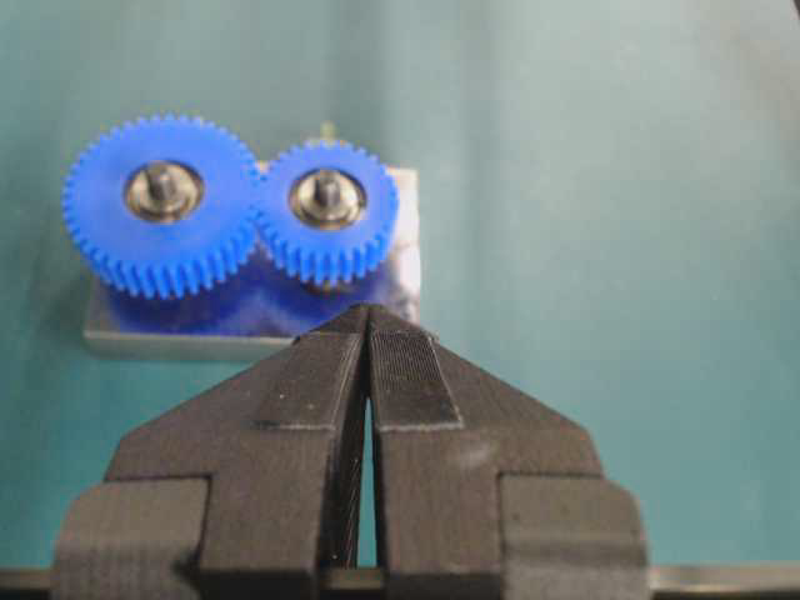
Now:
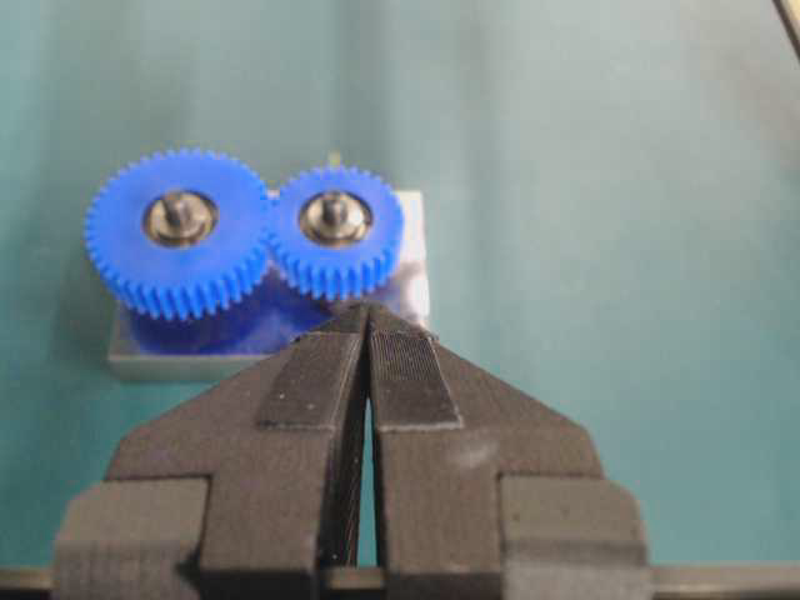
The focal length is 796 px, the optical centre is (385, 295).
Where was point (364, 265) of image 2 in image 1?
[355, 250]
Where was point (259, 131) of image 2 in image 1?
[248, 100]
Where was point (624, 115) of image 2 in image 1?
[626, 99]
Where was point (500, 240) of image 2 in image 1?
[495, 225]
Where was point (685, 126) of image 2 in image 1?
[688, 114]
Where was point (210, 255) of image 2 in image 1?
[194, 232]
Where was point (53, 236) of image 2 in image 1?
[28, 203]
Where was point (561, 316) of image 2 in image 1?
[555, 307]
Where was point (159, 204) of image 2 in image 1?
[141, 175]
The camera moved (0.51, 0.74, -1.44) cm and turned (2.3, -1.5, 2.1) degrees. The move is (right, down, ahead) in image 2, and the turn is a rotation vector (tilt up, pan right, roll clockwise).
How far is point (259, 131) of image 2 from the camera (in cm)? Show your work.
In image 1: (248, 100)
Lens distortion: small
Without the rotation = (248, 100) rotated by (-2.3, 1.5, -2.1) degrees = (264, 139)
Parallax in y = 139 - 131 = 8 px, too small to triangulate
Estimated depth ≈ 48.3 cm
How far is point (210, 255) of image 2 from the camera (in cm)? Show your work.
In image 1: (194, 232)
Lens distortion: small
Without the rotation = (194, 232) rotated by (-2.3, 1.5, -2.1) degrees = (215, 271)
Parallax in y = 271 - 255 = 16 px
Pixels from centre = 271 - 295 = -24 px
Depth = (focal length · move down - pixels from centre · move ahead) / parallax = (796 · 0.74 - (-24) · (-1.44)) / 16 = (589.04 - 34.56) / 16 = 554.48 / 16 = 34.7 cm
